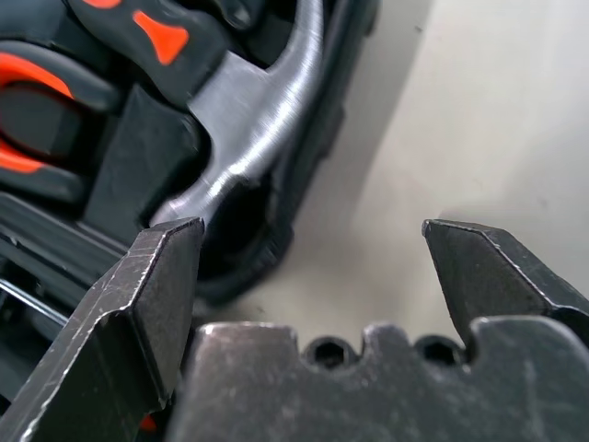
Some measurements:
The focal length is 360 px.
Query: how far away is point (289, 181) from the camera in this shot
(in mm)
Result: 103 mm.
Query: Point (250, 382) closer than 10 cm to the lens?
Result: Yes.
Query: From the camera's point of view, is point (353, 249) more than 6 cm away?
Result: Yes.
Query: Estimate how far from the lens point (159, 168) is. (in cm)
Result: 11.0 cm.
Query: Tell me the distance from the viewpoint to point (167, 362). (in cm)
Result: 7.0 cm.
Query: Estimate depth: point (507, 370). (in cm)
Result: 4.8 cm.
